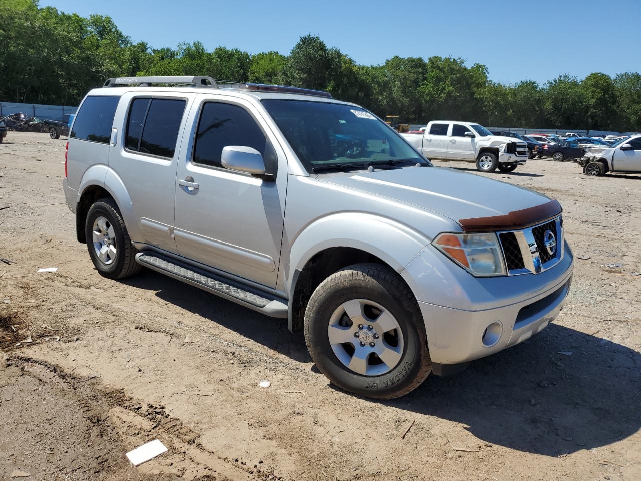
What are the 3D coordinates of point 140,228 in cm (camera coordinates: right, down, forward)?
(-171, -11, 498)

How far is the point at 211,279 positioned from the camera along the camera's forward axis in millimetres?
4348

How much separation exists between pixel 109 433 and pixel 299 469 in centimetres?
112

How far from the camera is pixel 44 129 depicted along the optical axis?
120 feet

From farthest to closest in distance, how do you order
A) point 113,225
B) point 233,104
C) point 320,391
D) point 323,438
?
1. point 113,225
2. point 233,104
3. point 320,391
4. point 323,438

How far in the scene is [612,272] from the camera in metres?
6.61

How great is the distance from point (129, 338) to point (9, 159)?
15.7m

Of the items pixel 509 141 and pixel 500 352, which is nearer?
pixel 500 352

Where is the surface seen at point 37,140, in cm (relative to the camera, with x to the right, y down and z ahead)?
(-1530, -540, 2831)

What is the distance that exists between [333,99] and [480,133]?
18295 mm

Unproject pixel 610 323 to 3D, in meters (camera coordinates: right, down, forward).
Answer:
(2.71, 0.78, 4.90)

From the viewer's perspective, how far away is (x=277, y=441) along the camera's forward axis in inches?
117

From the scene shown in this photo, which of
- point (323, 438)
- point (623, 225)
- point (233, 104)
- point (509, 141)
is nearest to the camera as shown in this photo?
point (323, 438)

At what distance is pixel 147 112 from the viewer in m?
4.97

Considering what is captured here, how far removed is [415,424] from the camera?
3209 millimetres

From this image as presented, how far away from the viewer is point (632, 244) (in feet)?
27.2

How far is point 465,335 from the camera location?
9.64ft

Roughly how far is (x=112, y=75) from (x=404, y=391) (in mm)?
72646

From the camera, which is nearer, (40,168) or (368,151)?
(368,151)

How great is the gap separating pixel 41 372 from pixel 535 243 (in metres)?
3.45

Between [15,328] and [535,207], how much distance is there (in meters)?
4.16

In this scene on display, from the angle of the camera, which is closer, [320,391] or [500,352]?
[320,391]

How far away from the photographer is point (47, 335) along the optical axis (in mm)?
4254
